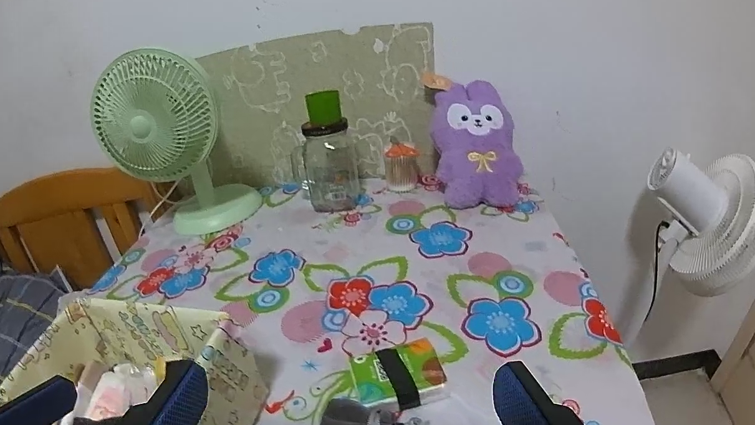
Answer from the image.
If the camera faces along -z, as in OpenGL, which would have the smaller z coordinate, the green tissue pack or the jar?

the jar

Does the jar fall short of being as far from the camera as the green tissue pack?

no

